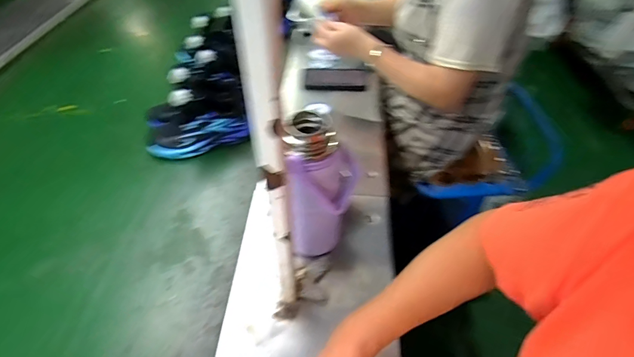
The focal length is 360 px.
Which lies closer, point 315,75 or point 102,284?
point 102,284

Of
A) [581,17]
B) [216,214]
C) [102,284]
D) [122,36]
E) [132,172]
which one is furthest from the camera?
[581,17]

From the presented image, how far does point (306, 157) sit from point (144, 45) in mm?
901

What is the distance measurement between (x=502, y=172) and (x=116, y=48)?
1138 millimetres

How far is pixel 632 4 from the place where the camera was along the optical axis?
1700 mm

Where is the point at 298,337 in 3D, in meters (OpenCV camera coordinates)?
(-0.025, 0.216, 0.491)

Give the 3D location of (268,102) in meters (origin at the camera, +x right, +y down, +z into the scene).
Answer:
(-0.036, -0.057, 0.273)

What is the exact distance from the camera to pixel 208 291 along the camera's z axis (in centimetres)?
55.3

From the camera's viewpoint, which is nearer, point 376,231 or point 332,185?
point 332,185

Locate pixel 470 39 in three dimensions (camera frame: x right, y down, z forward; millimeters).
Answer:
(298, -269, 702)

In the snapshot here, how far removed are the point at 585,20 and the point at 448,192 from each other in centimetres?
171.5

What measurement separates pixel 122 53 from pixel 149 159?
507mm

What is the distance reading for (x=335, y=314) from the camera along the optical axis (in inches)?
20.29

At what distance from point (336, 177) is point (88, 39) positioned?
960mm

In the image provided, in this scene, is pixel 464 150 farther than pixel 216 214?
Yes

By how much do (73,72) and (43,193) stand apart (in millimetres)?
445

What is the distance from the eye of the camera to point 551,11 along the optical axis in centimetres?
133.5

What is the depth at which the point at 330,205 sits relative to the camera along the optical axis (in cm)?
46.1

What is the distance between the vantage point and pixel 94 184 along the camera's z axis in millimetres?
735

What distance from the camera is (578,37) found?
75.54 inches

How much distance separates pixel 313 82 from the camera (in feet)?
2.936

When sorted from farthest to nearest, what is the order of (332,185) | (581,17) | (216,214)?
(581,17)
(216,214)
(332,185)

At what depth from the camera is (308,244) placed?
0.570m
